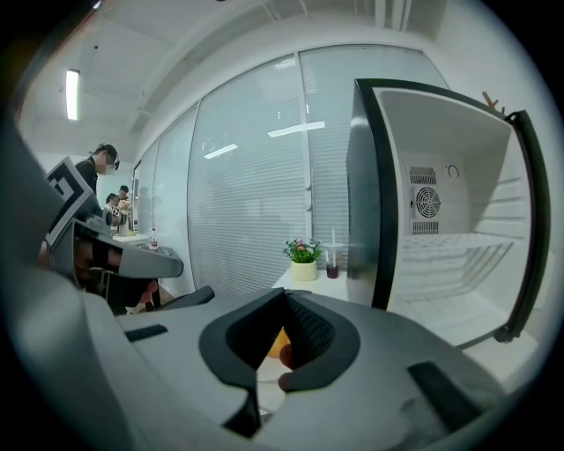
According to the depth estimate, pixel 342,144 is twenty-three inches from the camera.
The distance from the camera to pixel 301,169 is twenty-six inches.
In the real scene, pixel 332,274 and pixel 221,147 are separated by forty-three inches, point to point.
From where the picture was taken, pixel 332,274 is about twenty-one inches away.
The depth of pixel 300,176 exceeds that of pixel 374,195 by twenty-one inches.
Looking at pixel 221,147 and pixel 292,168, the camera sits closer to pixel 292,168.
